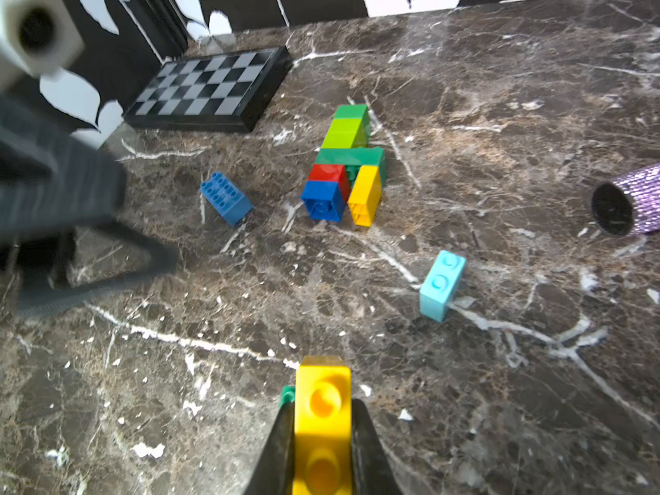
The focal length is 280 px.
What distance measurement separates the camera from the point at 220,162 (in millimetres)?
371

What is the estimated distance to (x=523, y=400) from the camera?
169mm

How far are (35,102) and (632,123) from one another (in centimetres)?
80.8

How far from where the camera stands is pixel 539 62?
294mm

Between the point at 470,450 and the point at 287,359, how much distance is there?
0.131 meters

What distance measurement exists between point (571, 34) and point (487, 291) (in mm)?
283

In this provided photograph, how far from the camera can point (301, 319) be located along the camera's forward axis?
0.760 feet

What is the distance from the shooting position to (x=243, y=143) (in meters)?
0.376

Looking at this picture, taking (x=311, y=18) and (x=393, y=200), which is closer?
(x=393, y=200)

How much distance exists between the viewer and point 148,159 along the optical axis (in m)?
0.433

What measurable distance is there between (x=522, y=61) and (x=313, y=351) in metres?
0.343

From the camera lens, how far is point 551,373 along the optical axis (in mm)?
172

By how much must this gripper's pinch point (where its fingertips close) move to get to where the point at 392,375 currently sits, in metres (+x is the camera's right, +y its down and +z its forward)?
(0.046, 0.030, 0.100)

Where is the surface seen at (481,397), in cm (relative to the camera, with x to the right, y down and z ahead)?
(9.3, 8.7, 17.5)

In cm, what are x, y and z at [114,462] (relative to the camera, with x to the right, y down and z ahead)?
(-17.8, 16.5, 21.6)

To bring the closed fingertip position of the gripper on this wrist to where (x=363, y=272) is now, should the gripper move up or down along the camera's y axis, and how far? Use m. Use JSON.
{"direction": "up", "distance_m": 0.033}

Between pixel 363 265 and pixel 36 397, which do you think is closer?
pixel 363 265

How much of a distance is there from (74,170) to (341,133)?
238 mm

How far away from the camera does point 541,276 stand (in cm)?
19.9

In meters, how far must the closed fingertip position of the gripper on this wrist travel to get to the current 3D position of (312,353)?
0.125

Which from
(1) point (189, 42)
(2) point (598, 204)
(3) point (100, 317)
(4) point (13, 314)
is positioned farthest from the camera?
(1) point (189, 42)

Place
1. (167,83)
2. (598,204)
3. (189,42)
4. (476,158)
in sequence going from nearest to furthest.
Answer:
(598,204)
(476,158)
(167,83)
(189,42)

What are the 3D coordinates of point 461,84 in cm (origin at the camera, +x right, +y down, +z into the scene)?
(14.1, -16.3, 31.0)

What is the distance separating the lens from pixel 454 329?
197 mm

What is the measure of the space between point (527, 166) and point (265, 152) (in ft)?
0.911

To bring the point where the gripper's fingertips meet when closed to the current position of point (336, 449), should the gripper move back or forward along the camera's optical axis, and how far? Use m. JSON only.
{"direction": "back", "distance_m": 0.024}

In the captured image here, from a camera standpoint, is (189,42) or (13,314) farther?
(189,42)
